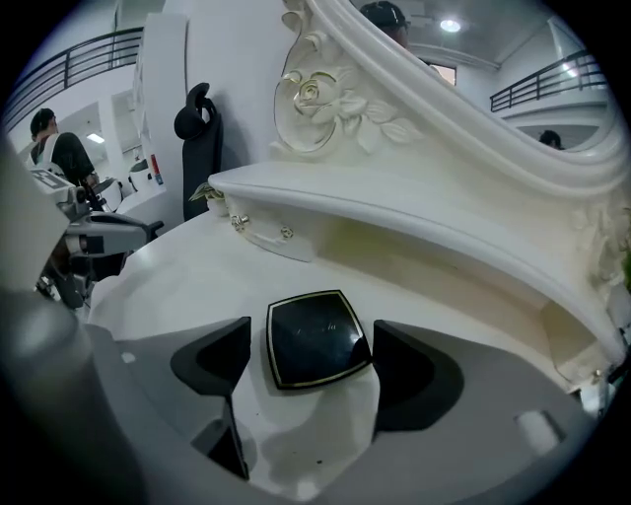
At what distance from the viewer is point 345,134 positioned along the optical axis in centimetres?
16.4

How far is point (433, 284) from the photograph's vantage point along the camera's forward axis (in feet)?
0.465

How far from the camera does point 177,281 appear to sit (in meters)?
0.148

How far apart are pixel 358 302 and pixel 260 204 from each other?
138 millimetres

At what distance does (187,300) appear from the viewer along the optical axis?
12.9cm

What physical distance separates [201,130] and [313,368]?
0.672 m

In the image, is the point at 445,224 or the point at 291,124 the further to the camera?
the point at 291,124

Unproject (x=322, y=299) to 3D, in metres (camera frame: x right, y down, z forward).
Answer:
(0.008, 0.040, 0.115)

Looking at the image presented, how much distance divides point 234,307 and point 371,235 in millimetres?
199

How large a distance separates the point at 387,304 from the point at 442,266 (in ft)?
0.359

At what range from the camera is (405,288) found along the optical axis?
14.1 cm

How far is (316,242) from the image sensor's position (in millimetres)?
162

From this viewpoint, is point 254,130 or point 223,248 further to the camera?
point 254,130

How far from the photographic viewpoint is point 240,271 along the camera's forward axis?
0.164 meters

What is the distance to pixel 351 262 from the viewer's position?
0.173 m

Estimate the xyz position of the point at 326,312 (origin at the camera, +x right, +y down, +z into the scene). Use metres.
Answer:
(0.010, 0.047, 0.106)

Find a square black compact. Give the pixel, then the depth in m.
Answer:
[316,337], 0.092 m

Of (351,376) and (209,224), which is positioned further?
(209,224)
